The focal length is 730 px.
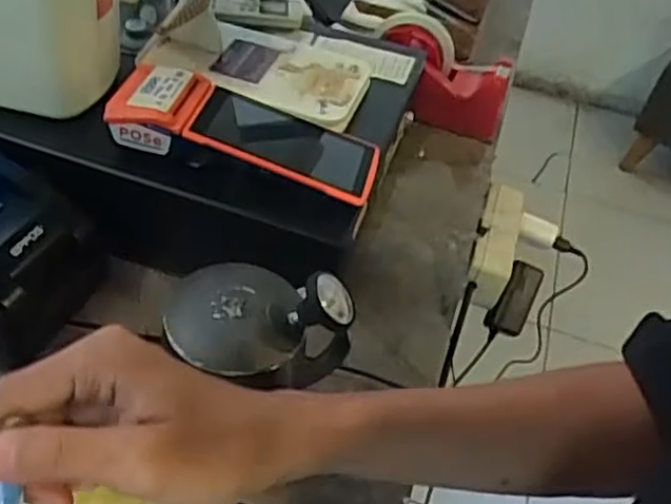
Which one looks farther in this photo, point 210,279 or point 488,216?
point 488,216

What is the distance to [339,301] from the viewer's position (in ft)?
1.441

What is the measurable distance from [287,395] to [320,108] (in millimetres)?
388

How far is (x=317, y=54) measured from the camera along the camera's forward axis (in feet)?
2.365

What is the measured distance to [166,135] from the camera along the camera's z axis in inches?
21.91

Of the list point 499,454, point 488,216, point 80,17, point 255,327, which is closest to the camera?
point 499,454

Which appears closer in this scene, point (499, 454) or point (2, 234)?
point (499, 454)

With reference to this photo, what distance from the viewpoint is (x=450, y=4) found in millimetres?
1072

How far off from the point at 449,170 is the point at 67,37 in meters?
0.444

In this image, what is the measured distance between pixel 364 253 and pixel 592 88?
220.7 centimetres

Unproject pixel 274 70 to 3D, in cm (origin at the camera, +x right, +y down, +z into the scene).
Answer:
(-5.8, -17.2, 68.2)

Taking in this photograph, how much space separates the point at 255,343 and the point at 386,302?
0.242 m

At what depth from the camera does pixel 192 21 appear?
0.640m

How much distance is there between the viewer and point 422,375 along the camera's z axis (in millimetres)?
605

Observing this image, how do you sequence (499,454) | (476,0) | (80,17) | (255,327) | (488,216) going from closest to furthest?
(499,454) < (255,327) < (80,17) < (488,216) < (476,0)

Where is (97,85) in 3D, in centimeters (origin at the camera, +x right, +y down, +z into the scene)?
(-20.1, -14.0, 59.5)

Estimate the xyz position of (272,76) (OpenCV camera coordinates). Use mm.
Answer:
(-59, -164, 672)

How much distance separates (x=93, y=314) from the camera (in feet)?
1.910

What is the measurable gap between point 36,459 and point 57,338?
0.343 meters

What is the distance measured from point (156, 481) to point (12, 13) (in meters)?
0.413

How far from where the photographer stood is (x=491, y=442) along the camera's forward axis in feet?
1.169

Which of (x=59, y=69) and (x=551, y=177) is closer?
(x=59, y=69)

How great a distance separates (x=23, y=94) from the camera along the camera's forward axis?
584 millimetres
